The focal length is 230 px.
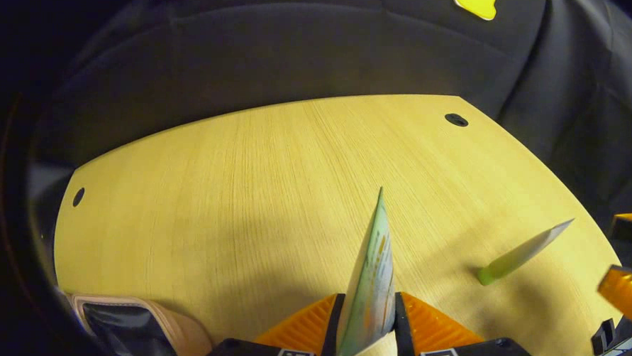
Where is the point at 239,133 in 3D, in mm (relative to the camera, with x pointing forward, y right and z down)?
(359, -130, -84)

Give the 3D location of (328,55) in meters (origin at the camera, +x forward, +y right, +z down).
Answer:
(0.334, 0.007, -0.233)

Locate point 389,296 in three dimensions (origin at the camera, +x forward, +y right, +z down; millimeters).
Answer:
(96, 34, 69)

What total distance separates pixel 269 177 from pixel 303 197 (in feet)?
0.189

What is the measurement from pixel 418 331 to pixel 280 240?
0.164 meters

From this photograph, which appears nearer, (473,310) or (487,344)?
(487,344)

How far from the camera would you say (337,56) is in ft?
1.112

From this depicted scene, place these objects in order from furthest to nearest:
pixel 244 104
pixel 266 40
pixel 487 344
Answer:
pixel 244 104 > pixel 266 40 > pixel 487 344

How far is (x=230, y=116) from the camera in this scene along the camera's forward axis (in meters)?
0.399

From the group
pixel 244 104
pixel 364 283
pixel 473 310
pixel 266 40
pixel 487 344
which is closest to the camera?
pixel 487 344

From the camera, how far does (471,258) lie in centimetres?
18.5

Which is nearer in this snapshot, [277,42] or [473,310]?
[473,310]

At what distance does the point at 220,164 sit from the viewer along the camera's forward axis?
306 mm

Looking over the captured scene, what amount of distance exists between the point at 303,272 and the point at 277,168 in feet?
0.514

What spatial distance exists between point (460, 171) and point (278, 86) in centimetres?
34.4

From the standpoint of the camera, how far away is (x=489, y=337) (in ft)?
0.376

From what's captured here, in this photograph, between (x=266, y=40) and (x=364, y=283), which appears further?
(x=266, y=40)

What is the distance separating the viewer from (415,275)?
18.1cm

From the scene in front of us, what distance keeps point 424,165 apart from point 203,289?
0.328m

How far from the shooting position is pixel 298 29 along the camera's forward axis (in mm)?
280

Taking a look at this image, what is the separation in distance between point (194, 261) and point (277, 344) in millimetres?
165

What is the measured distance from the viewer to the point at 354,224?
0.748 feet

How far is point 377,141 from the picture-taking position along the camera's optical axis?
1.115 ft
